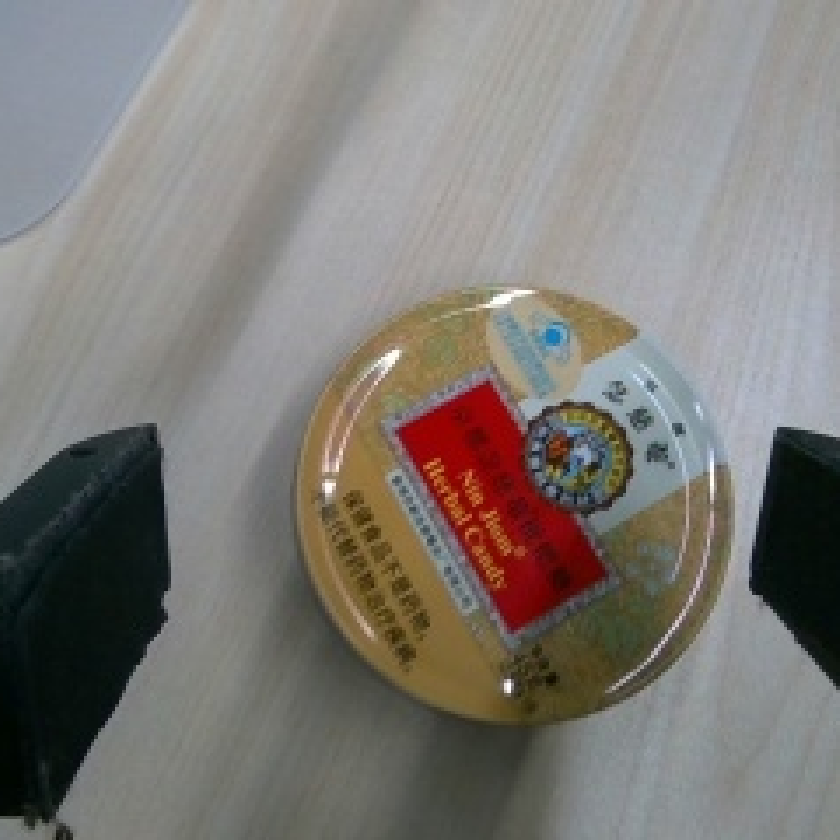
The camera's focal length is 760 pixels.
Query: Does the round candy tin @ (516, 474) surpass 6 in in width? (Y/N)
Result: N.
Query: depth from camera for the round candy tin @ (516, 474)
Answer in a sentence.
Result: The estimated depth of the round candy tin @ (516, 474) from the camera is 0.122 m.
